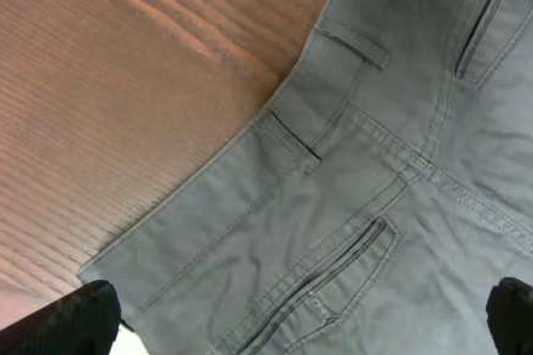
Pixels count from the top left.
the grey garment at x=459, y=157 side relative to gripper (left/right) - Right.
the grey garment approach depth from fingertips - 17.9 cm.
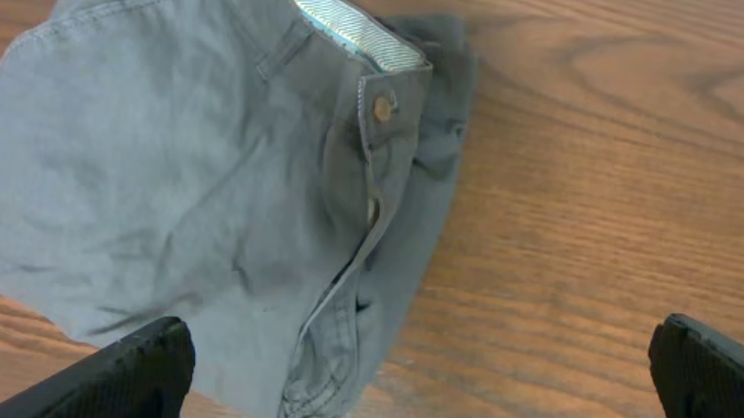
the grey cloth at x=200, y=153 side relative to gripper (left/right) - Left.
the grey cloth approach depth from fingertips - 18.7 cm.
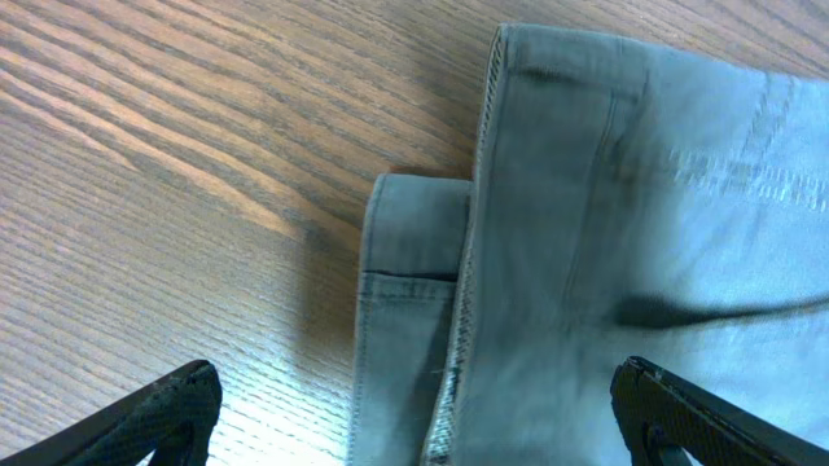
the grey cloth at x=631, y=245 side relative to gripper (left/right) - Right.
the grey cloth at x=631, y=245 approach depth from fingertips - 10.0 cm.
